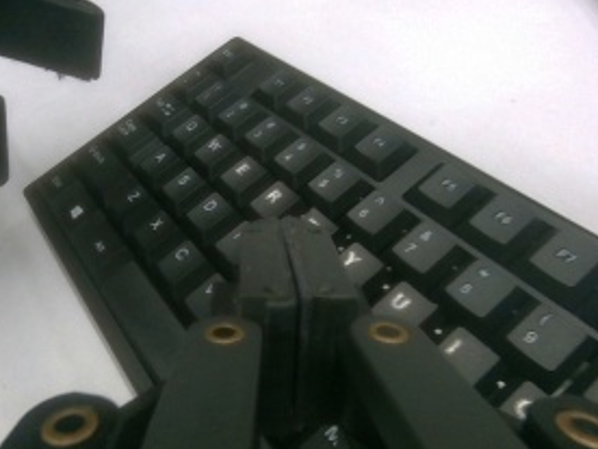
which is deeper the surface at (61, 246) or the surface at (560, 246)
The surface at (61, 246)
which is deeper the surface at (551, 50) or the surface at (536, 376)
The surface at (551, 50)
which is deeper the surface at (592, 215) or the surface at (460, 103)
The surface at (460, 103)
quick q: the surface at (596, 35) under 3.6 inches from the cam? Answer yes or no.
No
